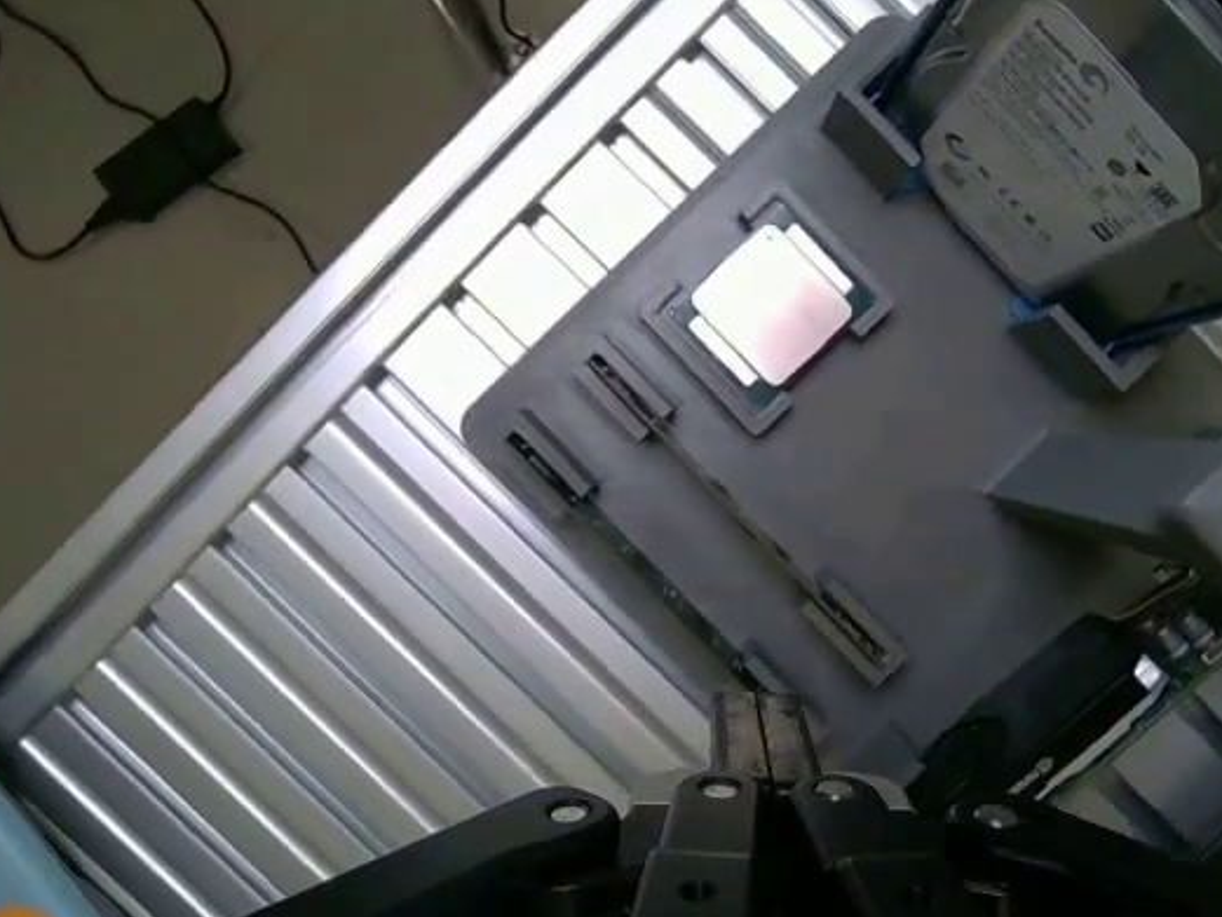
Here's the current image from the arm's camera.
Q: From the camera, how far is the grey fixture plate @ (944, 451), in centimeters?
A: 31.6 cm.
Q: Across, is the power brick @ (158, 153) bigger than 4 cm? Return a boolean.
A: True
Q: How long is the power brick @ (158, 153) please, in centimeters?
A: 18.6 cm.
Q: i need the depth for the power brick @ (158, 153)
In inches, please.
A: 45.6 in.
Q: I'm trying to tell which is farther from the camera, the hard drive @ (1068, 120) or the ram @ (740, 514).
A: The ram.
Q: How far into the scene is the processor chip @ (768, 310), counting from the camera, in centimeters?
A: 30.1 cm.
